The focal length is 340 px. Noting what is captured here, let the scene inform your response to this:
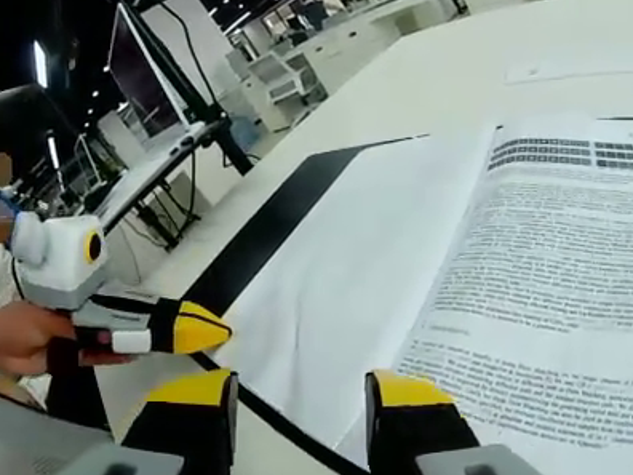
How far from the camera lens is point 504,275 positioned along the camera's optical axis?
16.9cm

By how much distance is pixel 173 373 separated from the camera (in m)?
0.280

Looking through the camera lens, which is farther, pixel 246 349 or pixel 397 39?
pixel 397 39

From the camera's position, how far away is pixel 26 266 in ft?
0.623

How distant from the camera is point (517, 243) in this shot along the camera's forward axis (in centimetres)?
17.9

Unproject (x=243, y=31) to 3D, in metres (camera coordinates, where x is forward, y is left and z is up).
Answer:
(4.701, 1.143, 3.378)

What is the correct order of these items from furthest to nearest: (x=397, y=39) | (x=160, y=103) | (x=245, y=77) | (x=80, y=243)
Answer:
(x=245, y=77) > (x=397, y=39) > (x=160, y=103) > (x=80, y=243)

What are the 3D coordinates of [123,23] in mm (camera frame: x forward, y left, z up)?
(379, 291, 330)

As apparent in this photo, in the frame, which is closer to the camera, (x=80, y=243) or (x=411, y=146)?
(x=80, y=243)

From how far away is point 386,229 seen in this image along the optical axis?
10.51 inches

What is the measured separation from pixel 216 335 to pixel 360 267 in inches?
5.04

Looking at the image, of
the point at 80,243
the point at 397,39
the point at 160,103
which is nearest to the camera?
the point at 80,243

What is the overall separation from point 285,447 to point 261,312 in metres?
0.124

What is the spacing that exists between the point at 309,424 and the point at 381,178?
24.4cm

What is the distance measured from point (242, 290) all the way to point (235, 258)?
0.222 feet

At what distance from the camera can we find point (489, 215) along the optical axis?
21.0cm

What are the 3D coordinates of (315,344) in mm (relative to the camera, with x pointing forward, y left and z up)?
(212, 0, -70)

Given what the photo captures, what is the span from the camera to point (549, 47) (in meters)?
0.365

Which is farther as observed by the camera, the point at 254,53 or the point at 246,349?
the point at 254,53

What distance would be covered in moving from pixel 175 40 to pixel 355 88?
4.221 meters

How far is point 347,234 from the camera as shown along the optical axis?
0.292 m

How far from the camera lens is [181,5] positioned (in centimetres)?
370.4

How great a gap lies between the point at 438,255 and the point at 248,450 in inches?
6.90
